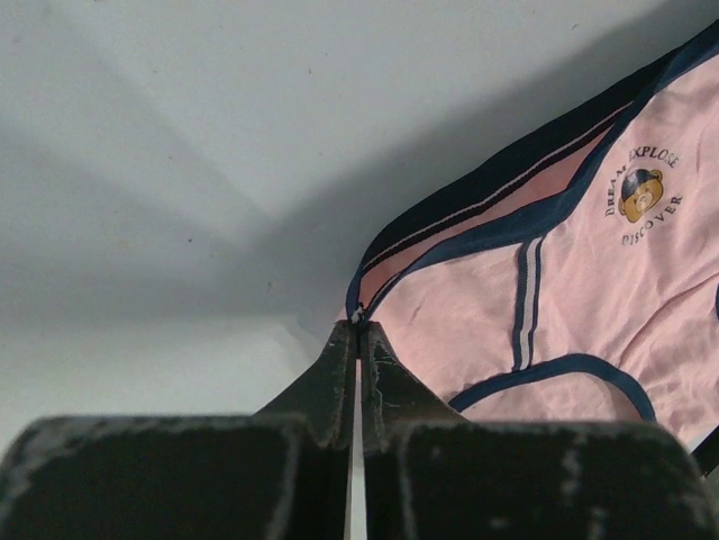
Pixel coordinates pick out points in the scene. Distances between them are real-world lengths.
What is the distance between point <620, 221> and point <126, 503>, measured point to point?
19.9 cm
What is the distance between the camera and point <501, 376>?
19.4 cm
Distance between point <492, 381> and point <501, 376> please
0.4 cm
What distance separates point <620, 221> from the camera?
18.8 cm
Give the depth of point <469, 372> relative to the camera.
18.9 cm
What's the camera depth reading for point <547, 239>?
17.6 cm
How far away does point <126, 503> sit from the point where this was shot?
3.1 cm
